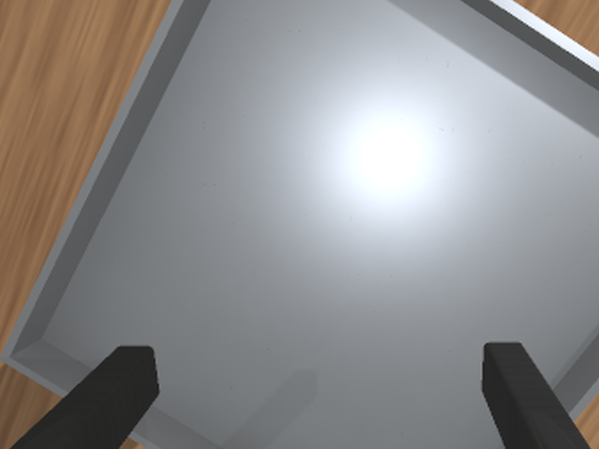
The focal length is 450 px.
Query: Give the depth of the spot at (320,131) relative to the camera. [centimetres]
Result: 19.7 cm
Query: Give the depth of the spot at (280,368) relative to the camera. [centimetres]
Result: 22.4 cm
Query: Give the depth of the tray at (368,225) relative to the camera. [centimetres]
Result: 20.1 cm
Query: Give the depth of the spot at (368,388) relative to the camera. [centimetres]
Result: 21.6 cm
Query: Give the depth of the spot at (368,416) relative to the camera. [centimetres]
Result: 21.9 cm
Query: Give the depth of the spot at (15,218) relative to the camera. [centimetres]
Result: 24.2 cm
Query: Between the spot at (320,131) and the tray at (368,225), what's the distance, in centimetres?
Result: 4.6 cm
